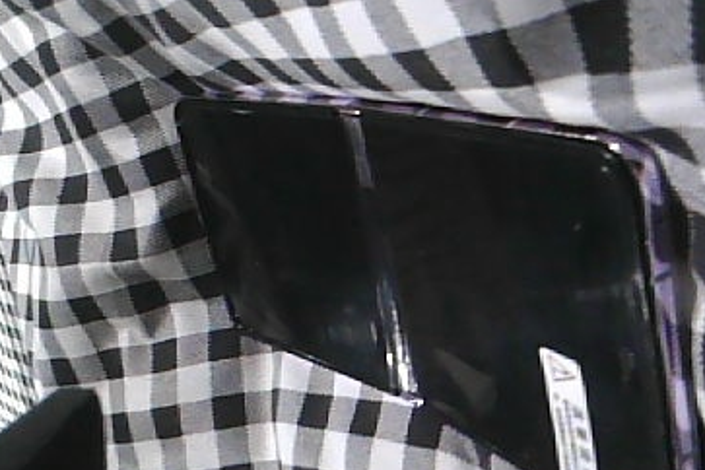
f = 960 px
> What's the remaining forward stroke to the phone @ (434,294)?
71 millimetres
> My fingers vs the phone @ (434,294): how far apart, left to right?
right by 5 millimetres
